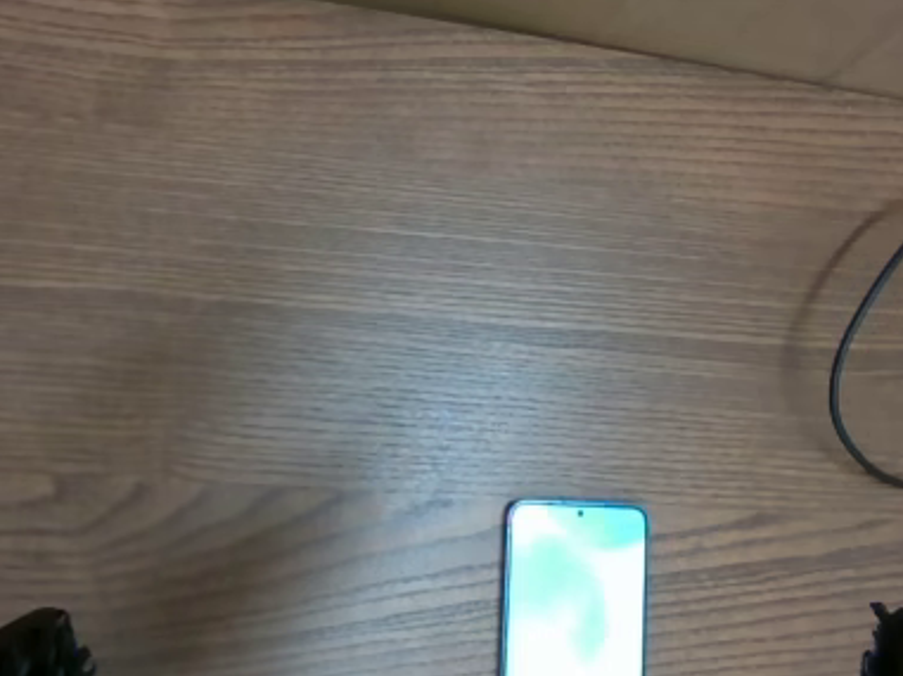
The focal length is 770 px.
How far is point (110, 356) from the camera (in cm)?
36.5
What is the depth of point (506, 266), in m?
0.409
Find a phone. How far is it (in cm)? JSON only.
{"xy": [577, 539], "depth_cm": 39.2}
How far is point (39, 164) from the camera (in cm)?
36.7
